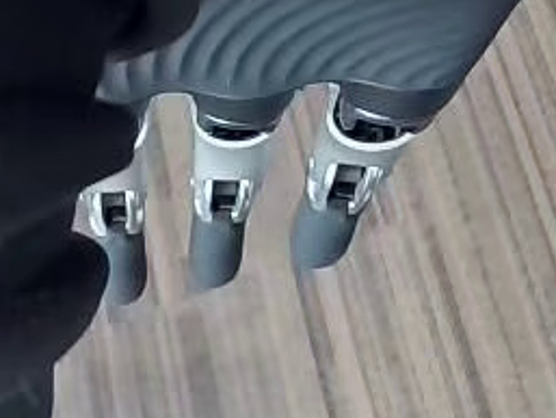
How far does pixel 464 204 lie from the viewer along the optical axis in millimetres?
599

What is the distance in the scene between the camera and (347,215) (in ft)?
0.566

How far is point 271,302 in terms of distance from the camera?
0.621 meters

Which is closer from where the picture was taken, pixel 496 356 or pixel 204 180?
pixel 204 180

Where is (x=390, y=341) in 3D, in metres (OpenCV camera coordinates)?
(0.094, 0.113, 0.579)

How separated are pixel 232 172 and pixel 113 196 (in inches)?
1.18

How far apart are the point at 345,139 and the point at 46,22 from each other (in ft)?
0.298

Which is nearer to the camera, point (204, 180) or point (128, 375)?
point (204, 180)

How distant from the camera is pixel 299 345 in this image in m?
0.601

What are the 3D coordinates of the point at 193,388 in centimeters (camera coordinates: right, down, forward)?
(-7.8, 17.3, 61.8)

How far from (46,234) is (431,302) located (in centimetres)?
54.1

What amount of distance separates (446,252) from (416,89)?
19.43 inches

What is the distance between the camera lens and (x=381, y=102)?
4.90 inches

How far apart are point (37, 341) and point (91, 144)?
0.83 inches

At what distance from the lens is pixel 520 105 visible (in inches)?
24.10

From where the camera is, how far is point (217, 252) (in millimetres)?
193

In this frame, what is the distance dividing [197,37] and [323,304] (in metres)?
0.532

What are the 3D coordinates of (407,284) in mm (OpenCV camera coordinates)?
(107, 66, 591)

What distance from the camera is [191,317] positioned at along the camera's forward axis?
2.107 ft

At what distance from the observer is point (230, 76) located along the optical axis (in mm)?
97
